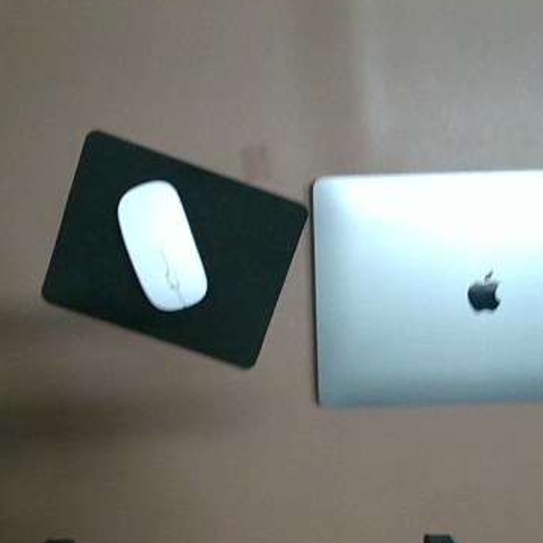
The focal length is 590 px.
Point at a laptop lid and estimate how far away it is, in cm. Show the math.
Location: (478, 285)
Edge pixels: (482, 173), (489, 401)
Size in pixels = √((489 − 482)² + (401 − 173)²) = 228 px
Actual size ≈ 20.9 cm
Depth = focal length × actual size / size in pixels = 590 × 20.9 / 228 = 54.1 cm
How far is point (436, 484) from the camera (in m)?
0.574
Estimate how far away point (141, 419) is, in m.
0.559
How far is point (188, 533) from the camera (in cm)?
58.2
